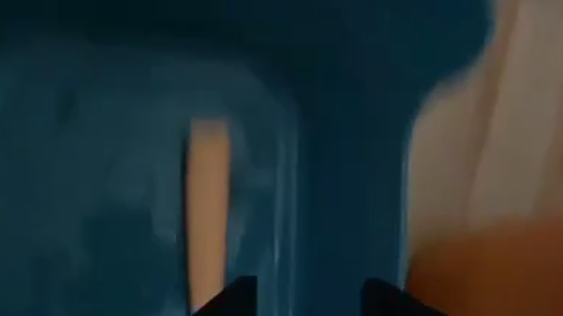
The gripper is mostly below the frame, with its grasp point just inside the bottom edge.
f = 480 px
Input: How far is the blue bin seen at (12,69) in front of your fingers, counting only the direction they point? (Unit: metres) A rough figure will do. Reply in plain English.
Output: 0.11 metres from the fingertips.
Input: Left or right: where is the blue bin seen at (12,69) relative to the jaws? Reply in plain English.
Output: From what I can see, left.
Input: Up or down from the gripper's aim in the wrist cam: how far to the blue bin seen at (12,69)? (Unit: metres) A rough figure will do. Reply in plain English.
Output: Shift 0.05 metres up to line up.
